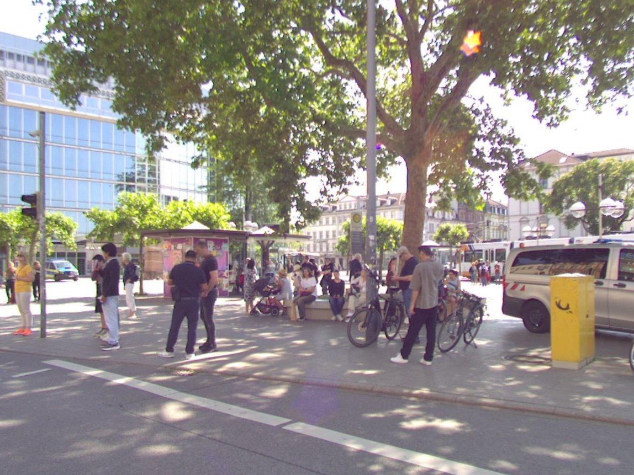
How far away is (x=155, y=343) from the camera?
399 inches

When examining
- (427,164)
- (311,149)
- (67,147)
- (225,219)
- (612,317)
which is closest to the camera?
(612,317)

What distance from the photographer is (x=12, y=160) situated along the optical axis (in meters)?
70.3

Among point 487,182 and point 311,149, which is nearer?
point 487,182

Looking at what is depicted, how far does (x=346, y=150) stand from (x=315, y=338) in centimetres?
882

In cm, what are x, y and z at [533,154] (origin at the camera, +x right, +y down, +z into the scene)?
(574, -211, 1462)

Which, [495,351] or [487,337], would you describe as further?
[487,337]

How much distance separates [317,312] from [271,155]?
165 inches

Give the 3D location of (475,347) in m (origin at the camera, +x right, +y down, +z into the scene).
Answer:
(2.82, 1.89, 9.70)

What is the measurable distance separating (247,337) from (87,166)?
238 ft

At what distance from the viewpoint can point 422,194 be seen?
1604cm

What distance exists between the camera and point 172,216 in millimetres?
25700

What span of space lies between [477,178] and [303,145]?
15.9 ft

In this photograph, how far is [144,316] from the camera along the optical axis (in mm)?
15869

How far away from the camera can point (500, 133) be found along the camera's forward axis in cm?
1415

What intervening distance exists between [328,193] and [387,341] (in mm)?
7453

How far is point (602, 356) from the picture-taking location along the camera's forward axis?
8.51 metres

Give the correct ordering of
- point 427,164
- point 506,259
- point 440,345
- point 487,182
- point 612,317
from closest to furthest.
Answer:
point 440,345 < point 612,317 < point 487,182 < point 427,164 < point 506,259

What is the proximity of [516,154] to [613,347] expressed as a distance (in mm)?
6277

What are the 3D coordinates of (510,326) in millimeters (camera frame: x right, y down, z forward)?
(4383, 1982, 12446)

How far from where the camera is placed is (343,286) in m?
14.3

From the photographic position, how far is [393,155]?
22.2 metres

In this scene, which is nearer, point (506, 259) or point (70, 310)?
point (70, 310)
